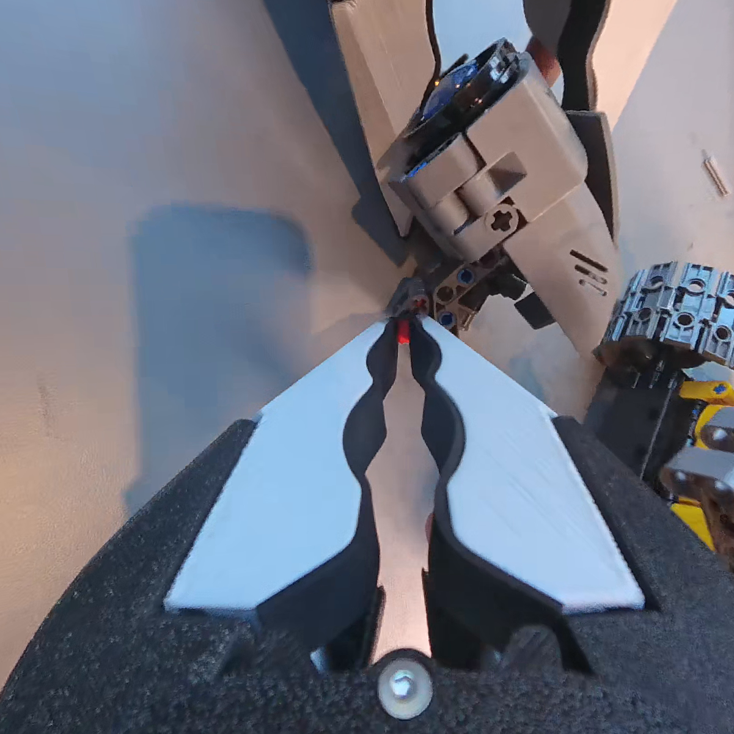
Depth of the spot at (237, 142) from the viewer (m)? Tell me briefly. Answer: Relative to the camera, the spot at (237, 142) sits at a depth of 0.154 m.
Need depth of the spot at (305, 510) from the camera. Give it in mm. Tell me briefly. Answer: The camera sees the spot at (305, 510) at a depth of 77 mm.
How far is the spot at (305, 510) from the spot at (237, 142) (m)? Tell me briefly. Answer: As the crow flies, the spot at (305, 510) to the spot at (237, 142) is 0.122 m.
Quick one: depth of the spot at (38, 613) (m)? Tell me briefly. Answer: The spot at (38, 613) appears at a camera distance of 0.129 m.
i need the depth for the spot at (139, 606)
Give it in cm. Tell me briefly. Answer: Relative to the camera, the spot at (139, 606) sits at a depth of 6.6 cm.
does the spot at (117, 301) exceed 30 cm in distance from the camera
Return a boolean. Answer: false
